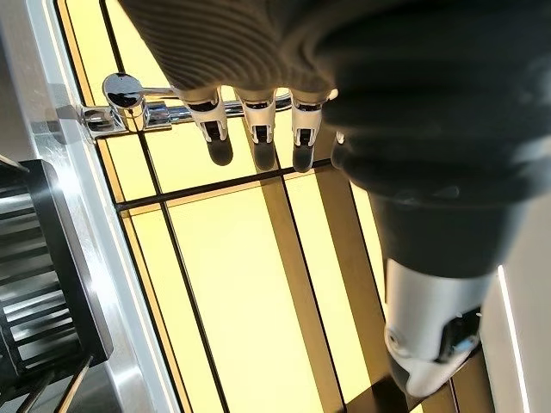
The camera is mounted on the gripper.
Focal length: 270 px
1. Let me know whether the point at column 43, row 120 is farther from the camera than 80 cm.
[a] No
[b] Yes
a
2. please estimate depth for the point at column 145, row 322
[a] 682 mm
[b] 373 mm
b
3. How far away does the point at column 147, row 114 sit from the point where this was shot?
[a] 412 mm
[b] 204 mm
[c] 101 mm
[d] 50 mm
a
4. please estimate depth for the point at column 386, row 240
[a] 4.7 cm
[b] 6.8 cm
b
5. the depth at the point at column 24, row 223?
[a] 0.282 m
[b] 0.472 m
a
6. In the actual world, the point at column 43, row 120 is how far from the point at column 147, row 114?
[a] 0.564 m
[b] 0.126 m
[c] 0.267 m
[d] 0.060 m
b
